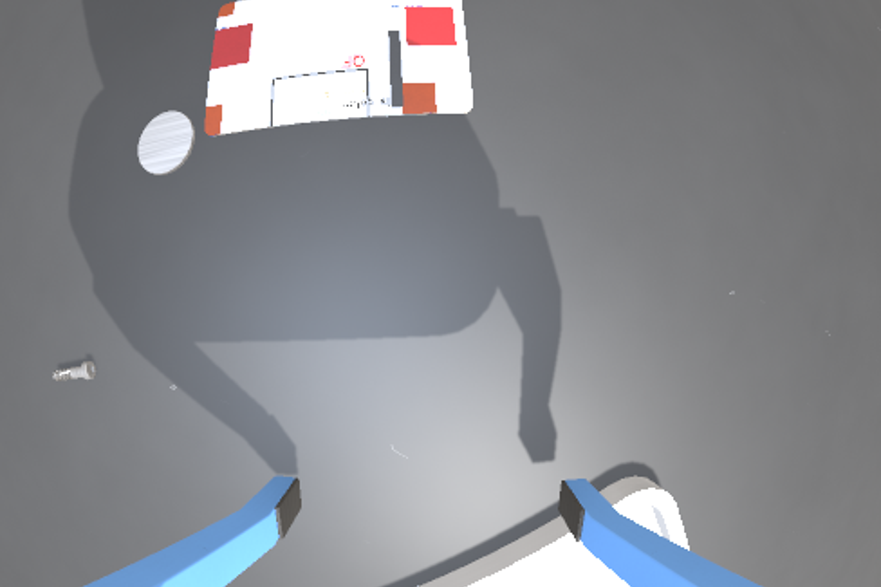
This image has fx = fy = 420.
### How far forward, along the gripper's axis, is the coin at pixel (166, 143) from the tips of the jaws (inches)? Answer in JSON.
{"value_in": 0.2}

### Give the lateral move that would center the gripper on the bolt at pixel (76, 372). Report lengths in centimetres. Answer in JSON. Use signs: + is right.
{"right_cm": -12.2}

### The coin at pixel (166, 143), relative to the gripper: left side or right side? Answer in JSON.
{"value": "left"}

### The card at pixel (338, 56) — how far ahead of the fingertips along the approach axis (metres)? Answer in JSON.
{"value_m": 0.011}

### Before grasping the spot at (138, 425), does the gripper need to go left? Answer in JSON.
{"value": true}

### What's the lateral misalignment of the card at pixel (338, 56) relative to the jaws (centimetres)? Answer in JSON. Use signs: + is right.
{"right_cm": -2.9}

